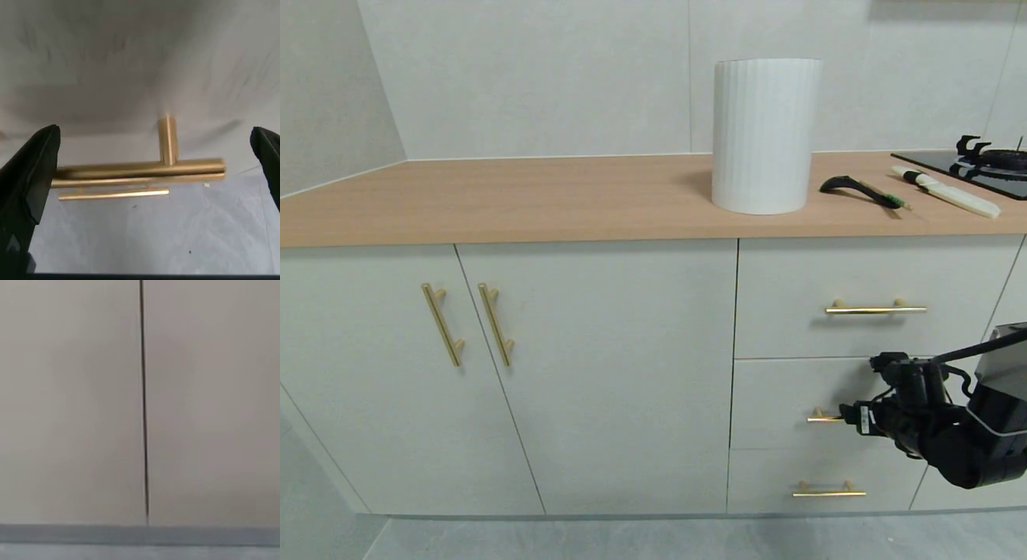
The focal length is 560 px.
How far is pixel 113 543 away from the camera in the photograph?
2.980 feet

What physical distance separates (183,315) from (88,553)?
0.493 meters

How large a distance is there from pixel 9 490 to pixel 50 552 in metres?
0.213

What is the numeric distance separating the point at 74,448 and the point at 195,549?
33.6 cm

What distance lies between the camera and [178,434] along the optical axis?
68.0cm

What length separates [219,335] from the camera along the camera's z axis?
0.590 m

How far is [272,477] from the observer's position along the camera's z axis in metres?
0.723

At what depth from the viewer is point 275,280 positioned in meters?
0.548

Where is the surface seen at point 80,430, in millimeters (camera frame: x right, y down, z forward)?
(-71, 14, 678)

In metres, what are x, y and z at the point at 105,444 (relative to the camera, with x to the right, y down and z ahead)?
(-0.043, 0.031, 0.692)

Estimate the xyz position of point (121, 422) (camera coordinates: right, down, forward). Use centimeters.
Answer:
(-2.2, 0.3, 66.8)

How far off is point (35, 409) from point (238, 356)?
0.797ft

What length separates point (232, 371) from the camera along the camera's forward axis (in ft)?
2.030

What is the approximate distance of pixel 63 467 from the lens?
2.353ft

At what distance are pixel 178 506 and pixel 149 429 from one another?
14.3 centimetres

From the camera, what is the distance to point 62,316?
0.577 metres

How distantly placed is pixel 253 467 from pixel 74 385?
9.94 inches

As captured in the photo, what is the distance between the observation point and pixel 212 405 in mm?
650
